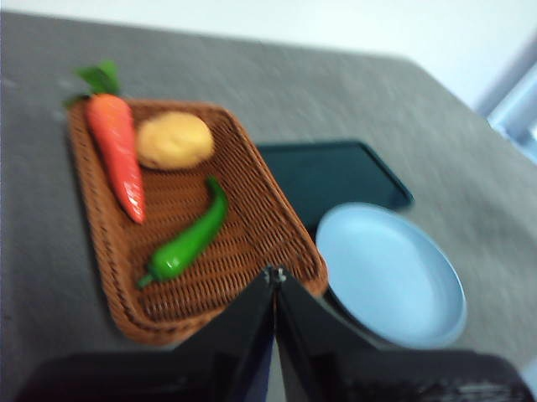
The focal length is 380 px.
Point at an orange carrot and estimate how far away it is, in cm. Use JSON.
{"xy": [118, 150], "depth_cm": 38.7}
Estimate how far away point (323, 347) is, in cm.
7.9
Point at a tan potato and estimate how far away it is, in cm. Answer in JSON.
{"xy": [174, 139], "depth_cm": 42.0}
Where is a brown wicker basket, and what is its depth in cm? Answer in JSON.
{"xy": [268, 208], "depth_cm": 42.2}
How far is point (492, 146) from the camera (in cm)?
89.7
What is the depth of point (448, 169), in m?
0.740
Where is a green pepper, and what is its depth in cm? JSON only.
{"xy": [190, 240], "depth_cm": 36.5}
